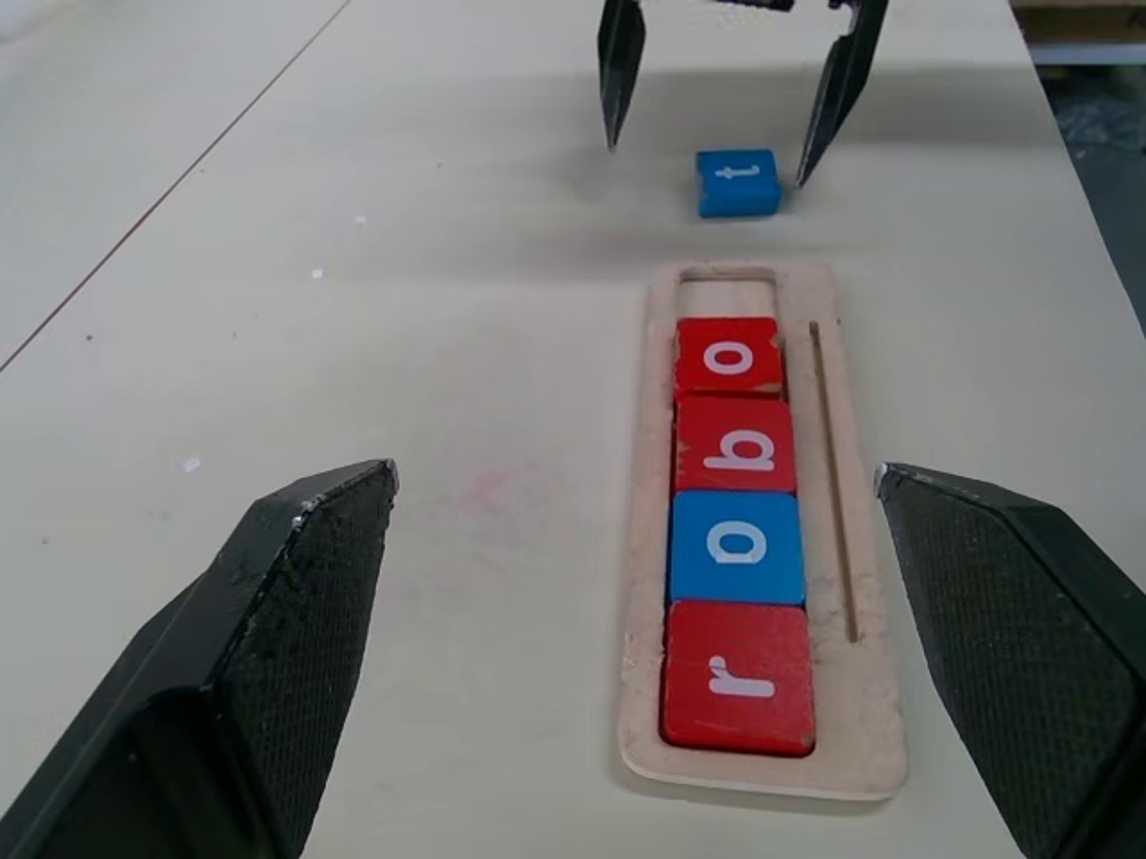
(1) Tell me the width of the wooden tray @ x=856, y=761 in the real world.
(1) 12.8 centimetres
(2) 6.2 centimetres
Solution: (2) 6.2 centimetres
